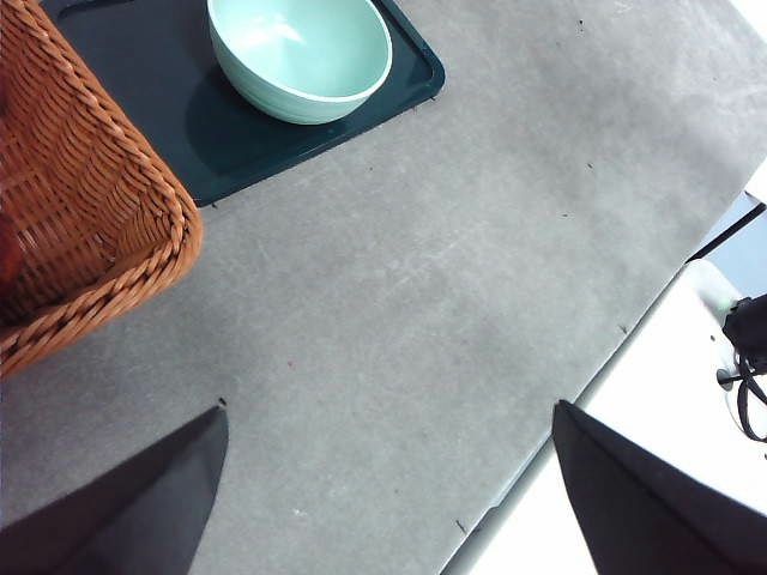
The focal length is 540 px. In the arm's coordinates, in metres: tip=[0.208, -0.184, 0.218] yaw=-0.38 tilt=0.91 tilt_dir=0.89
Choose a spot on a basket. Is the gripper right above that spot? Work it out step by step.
Basket: at (108, 222)
Spot straight below the gripper: (261, 512)
Error right in the picture ≈ -0.100 m
Error up in the picture ≈ 0.137 m
Picture right, in the arm's axes = (cos(yaw), sin(yaw)) = (cos(-0.38), sin(-0.38)) = (0.929, -0.371)
Picture up, in the arm's axes = (-sin(yaw), cos(yaw)) = (0.371, 0.929)
Move = error right · picture right + error up · picture up = -0.100 · (0.929, -0.371) + 0.137 · (0.371, 0.929) = (-0.042, 0.164) m
Goal = tip + move = (0.208, -0.184) + (-0.042, 0.164) = (0.166, -0.020) m
Length of the move = √((-0.042)² + 0.164²) = 0.169 m
Lined up (within 0.02 m)? 0.169 ≥ 0.02, so no
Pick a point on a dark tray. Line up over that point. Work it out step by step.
Dark tray: at (148, 48)
Spot straight below the gripper: (261, 512)
Error right in the picture ≈ -0.107 m
Error up in the picture ≈ 0.278 m
Picture right, in the arm's axes = (cos(yaw), sin(yaw)) = (cos(-0.38), sin(-0.38)) = (0.929, -0.371)
Picture up, in the arm's axes = (-sin(yaw), cos(yaw)) = (0.371, 0.929)
Move = error right · picture right + error up · picture up = -0.107 · (0.929, -0.371) + 0.278 · (0.371, 0.929) = (0.004, 0.298) m
Goal = tip + move = (0.208, -0.184) + (0.004, 0.298) = (0.212, 0.114) m
Length of the move = √(0.004² + 0.298²) = 0.298 m
Lined up to begin with (within 0.02 m)? 0.298 ≥ 0.02, so no
